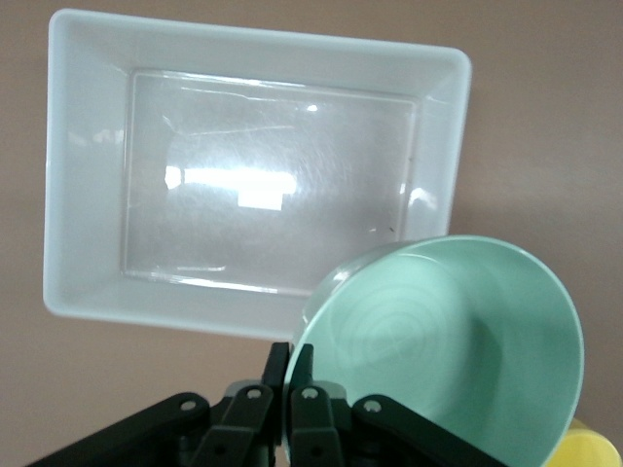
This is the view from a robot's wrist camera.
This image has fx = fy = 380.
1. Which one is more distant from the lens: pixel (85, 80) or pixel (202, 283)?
Pixel (202, 283)
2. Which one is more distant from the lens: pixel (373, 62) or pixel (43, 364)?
Pixel (43, 364)
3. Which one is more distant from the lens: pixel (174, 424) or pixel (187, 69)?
Pixel (187, 69)
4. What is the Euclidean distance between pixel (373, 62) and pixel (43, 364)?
Approximately 18.4 inches
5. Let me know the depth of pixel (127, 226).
Approximately 15.7 inches
